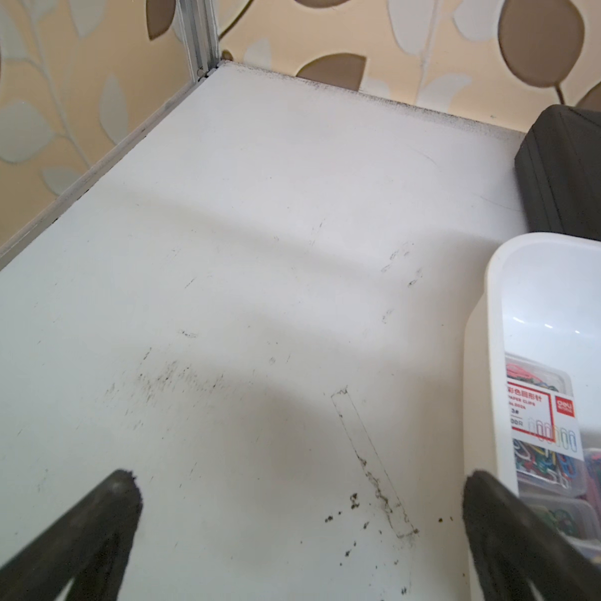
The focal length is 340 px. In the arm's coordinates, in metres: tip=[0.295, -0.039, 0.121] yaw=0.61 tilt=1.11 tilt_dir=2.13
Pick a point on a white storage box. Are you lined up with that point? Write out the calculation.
White storage box: at (582, 305)
Spot straight below the gripper: (284, 524)
Error right in the image ≈ 0.204 m
Error up in the image ≈ 0.120 m
Image right, in the arm's axes = (cos(yaw), sin(yaw)) = (cos(0.61), sin(0.61)) = (0.820, 0.573)
Image up, in the arm's axes = (-sin(yaw), cos(yaw)) = (-0.573, 0.820)
Move = error right * image right + error up * image up = 0.204 * (0.820, 0.573) + 0.120 * (-0.573, 0.820) = (0.099, 0.215) m
Target = tip + move = (0.295, -0.039) + (0.099, 0.215) = (0.394, 0.176) m
Distance to move = sqrt(0.099^2 + 0.215^2) = 0.237 m
Lined up (within 0.02 m)? 0.237 >= 0.02, so no
